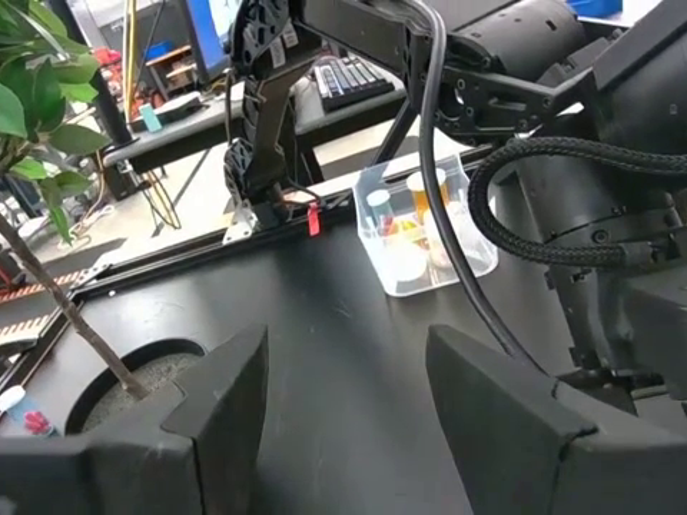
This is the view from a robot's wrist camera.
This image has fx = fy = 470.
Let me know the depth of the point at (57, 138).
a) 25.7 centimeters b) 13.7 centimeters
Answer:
a
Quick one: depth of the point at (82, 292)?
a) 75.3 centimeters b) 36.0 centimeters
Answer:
a
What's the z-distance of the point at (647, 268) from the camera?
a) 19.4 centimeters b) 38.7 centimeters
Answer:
a
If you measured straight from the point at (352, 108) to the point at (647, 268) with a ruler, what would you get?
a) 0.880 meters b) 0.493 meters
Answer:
a
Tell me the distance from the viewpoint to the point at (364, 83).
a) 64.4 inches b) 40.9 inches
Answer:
b
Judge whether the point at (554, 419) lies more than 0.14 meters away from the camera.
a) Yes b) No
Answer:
b
